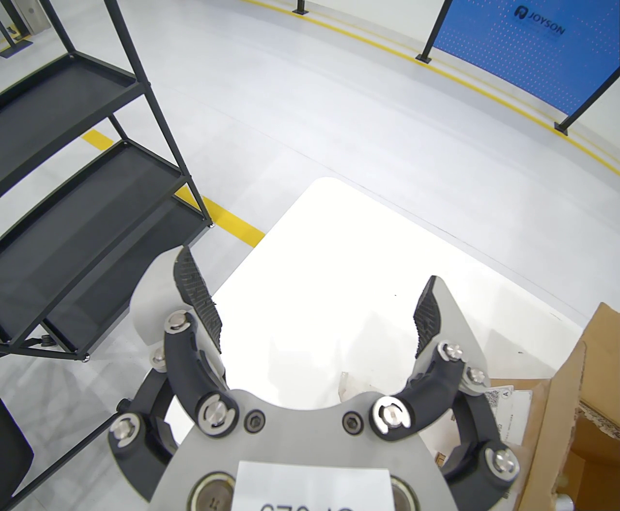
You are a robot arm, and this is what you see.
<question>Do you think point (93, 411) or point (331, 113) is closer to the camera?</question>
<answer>point (93, 411)</answer>
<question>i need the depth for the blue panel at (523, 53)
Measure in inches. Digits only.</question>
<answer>64.6</answer>
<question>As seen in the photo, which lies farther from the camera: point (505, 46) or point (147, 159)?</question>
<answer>point (505, 46)</answer>
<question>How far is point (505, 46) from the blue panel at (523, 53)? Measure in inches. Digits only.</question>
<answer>6.3</answer>
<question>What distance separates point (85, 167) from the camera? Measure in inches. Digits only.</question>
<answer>32.8</answer>
